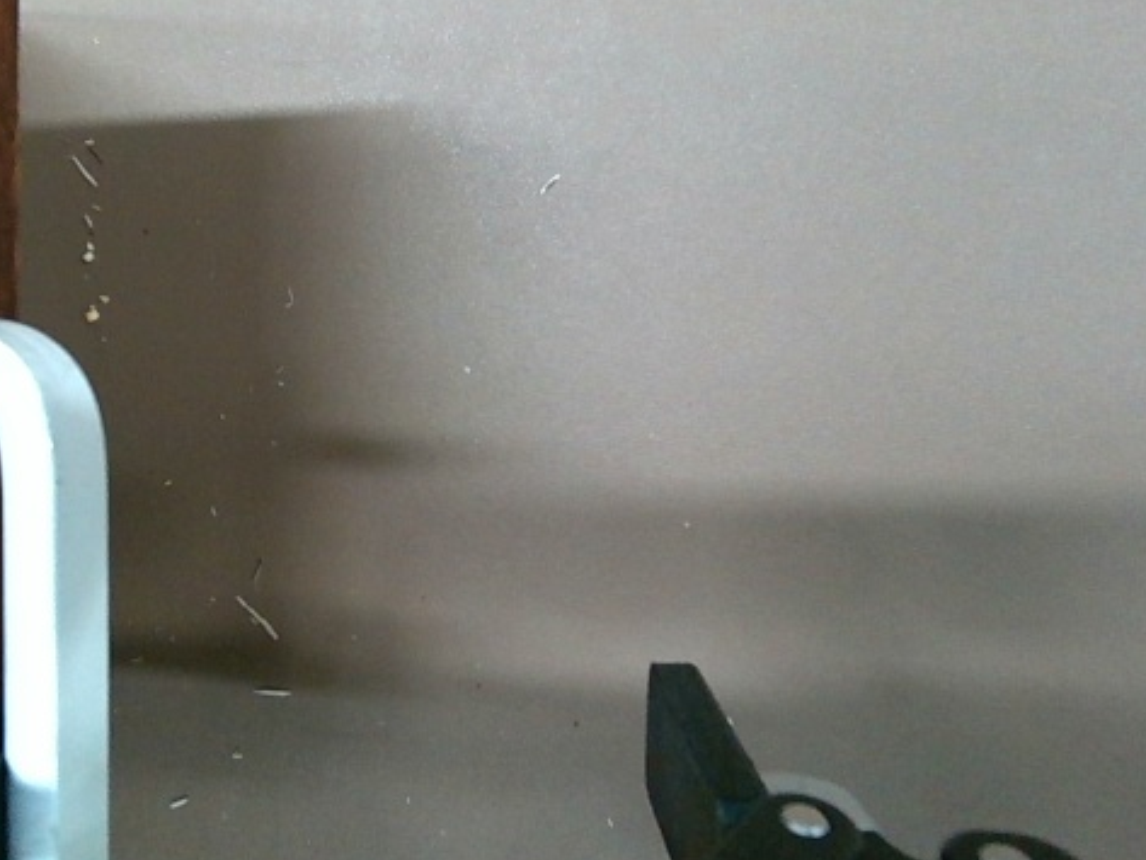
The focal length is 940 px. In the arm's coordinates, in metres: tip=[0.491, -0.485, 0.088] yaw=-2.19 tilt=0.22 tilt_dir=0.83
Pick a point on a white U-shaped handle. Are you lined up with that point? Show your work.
White U-shaped handle: pixel (32, 391)
Spot straight below the gripper: (477, 534)
Error right in the image ≈ -0.027 m
Error up in the image ≈ 0.058 m
Image right, in the arm's axes = (cos(yaw), sin(yaw)) = (cos(-2.19), sin(-2.19)) = (-0.580, -0.814)
Image up, in the arm's axes = (-sin(yaw), cos(yaw)) = (0.814, -0.580)
Move = error right × image right + error up × image up = -0.027 × (-0.580, -0.814) + 0.058 × (0.814, -0.580) = (0.063, -0.012) m
Target = tip + move = (0.491, -0.485) + (0.063, -0.012) = (0.554, -0.497) m
Distance to move = √(0.063² + (-0.012)²) = 0.064 m
Lined up (within 0.02 m)? 0.064 ≥ 0.02, so no
